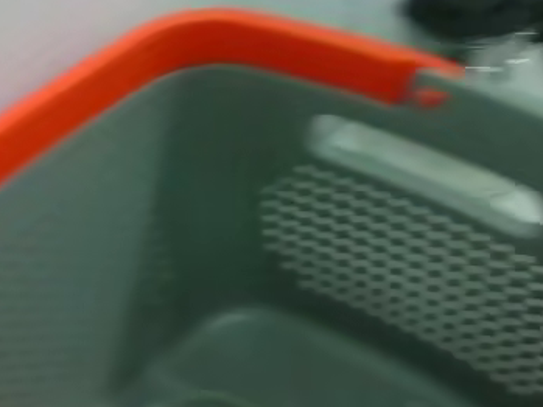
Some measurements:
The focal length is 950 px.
Estimate how far from the lens the spot at (24, 305) is. No need to be exact.
43 cm
From the camera, how far is the spot at (509, 162)? No need to be exact.
36 cm
From the camera, how far is the spot at (343, 154)? No need to be exact.
43 cm
From where this photo was taken, how far away is the spot at (322, 400)? No need to be exact.
49 cm
How far apart, point to point, are the spot at (189, 162) and the spot at (28, 2)? No need to be exact.
11 cm
Give me the range from the camera to the spot at (28, 2). No need to be exact.
39 cm
Please report the distance between the lens and the spot at (190, 160). No need to be exact.
46 cm
